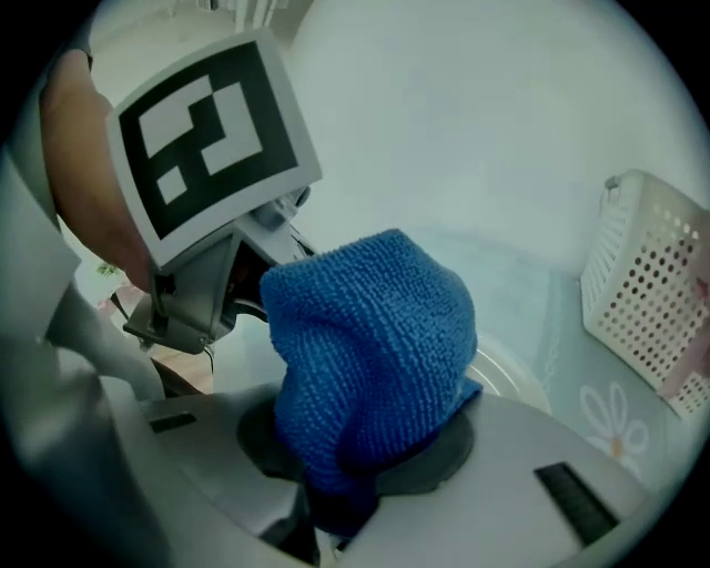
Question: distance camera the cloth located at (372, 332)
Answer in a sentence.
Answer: In camera coordinates, the cloth located at (372, 332) has a depth of 51 mm.

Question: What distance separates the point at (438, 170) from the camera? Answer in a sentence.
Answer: In this image, the depth of the point at (438, 170) is roughly 447 mm.

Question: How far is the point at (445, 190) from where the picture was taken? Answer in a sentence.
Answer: In camera coordinates, the point at (445, 190) has a depth of 458 mm.

